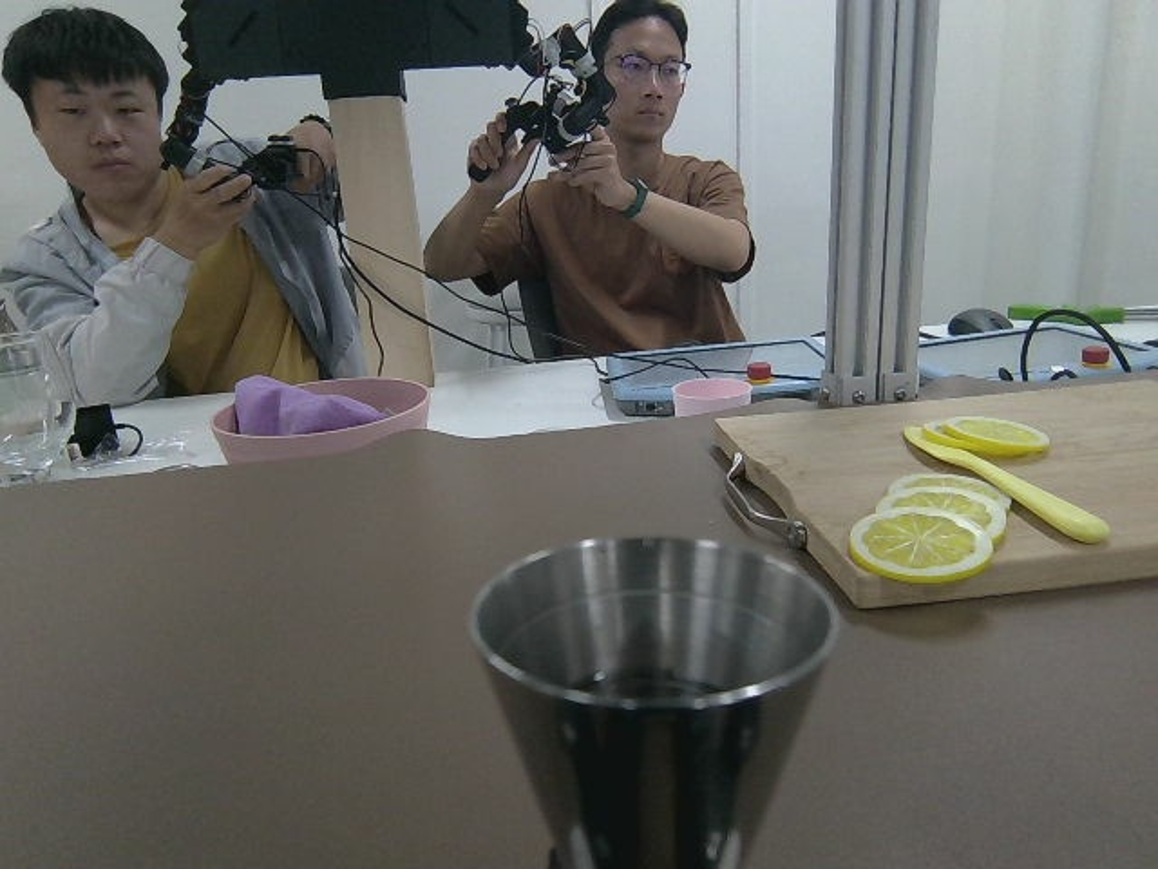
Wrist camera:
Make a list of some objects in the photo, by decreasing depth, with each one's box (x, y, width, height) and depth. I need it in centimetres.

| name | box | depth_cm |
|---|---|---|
| black computer mouse | [948, 308, 65, 27] | 126.9 |
| pink bowl | [210, 377, 219, 86] | 82.6 |
| pink cup | [673, 378, 80, 38] | 82.4 |
| purple cloth | [235, 375, 152, 61] | 76.6 |
| clear glass | [0, 333, 76, 154] | 72.0 |
| lemon slice | [941, 416, 108, 40] | 48.1 |
| wooden cutting board | [717, 378, 441, 230] | 47.3 |
| lemon slice | [888, 471, 123, 40] | 43.9 |
| lemon slice | [876, 487, 130, 58] | 39.4 |
| yellow knife | [905, 425, 204, 118] | 37.4 |
| lemon slice | [849, 507, 144, 78] | 36.5 |

